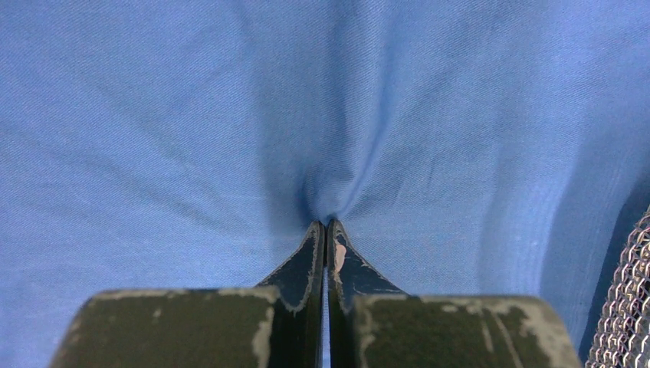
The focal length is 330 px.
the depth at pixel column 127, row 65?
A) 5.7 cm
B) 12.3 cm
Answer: B) 12.3 cm
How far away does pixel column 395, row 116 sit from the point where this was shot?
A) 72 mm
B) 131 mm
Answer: B) 131 mm
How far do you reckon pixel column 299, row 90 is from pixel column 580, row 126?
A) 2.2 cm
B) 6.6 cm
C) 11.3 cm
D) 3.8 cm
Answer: C) 11.3 cm
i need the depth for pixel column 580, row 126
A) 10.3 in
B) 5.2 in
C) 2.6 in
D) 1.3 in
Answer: B) 5.2 in
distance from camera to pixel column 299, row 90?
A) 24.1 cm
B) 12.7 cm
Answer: B) 12.7 cm
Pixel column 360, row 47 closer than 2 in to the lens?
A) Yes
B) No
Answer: B) No
